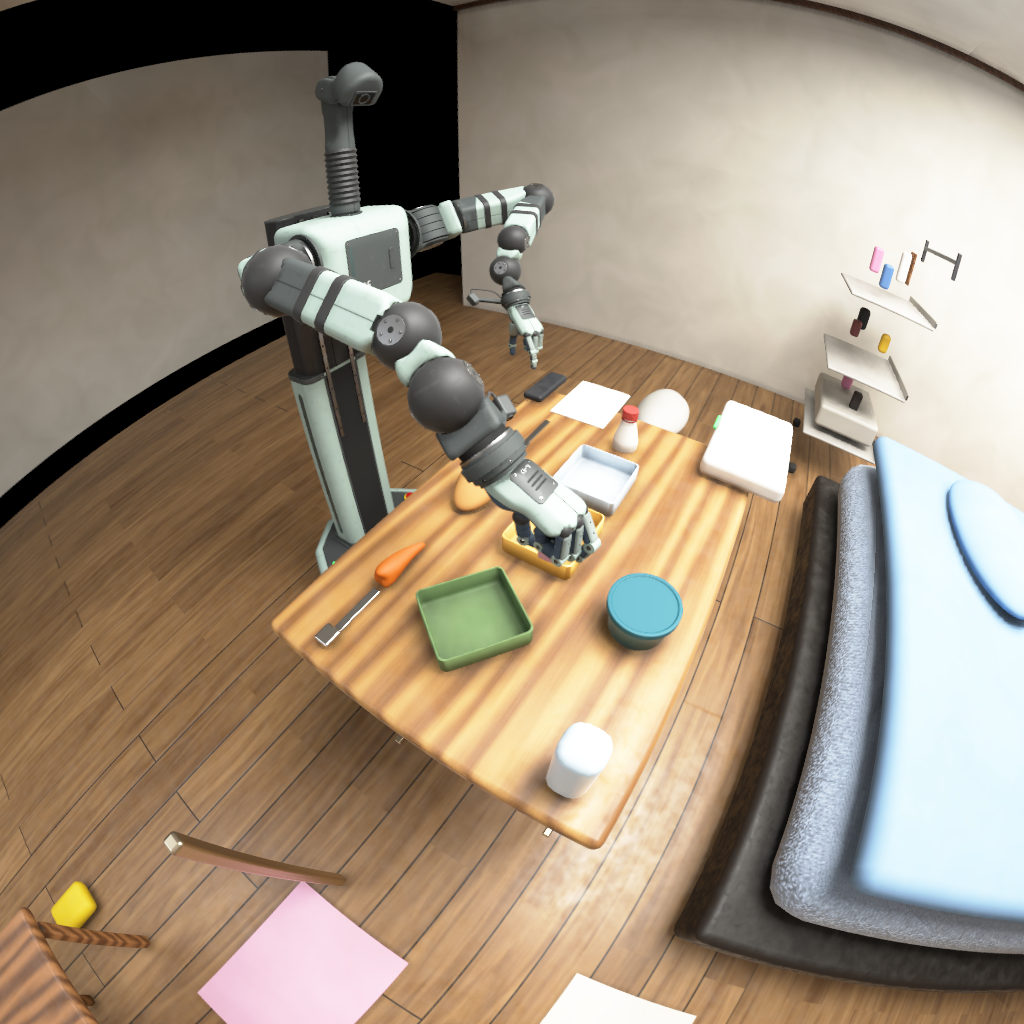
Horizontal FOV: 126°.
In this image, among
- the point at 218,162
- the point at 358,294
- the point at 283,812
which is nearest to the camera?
the point at 358,294

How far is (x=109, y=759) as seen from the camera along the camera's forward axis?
100.6 centimetres

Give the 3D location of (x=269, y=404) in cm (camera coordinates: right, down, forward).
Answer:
(-153.5, -68.1, 260.9)

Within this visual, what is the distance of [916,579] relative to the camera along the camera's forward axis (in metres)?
0.843

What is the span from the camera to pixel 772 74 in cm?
150.4

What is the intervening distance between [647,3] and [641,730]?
3607 millimetres

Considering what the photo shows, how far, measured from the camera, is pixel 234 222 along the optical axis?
9.797 ft

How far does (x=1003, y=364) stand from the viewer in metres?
1.624

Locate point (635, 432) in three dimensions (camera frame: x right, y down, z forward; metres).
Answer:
(0.245, -0.158, 0.891)

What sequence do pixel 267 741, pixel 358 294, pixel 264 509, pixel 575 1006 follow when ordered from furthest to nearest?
1. pixel 264 509
2. pixel 267 741
3. pixel 575 1006
4. pixel 358 294

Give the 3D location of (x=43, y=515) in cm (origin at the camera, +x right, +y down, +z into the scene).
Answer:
(-295.6, 2.2, 185.7)

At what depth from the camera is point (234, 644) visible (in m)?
1.410

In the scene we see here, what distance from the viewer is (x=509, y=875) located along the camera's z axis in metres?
0.939

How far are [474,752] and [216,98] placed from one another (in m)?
4.673

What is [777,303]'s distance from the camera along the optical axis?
8.013 ft

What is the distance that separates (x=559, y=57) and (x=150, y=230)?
3.284 metres

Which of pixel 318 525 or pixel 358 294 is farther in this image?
pixel 318 525

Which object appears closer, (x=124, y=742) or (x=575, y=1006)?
(x=575, y=1006)

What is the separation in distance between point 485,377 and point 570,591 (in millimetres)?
2332

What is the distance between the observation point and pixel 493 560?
71.1 cm

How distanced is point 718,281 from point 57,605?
4.203 m

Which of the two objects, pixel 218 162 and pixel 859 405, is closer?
pixel 859 405

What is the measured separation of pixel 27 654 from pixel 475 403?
8.027 feet
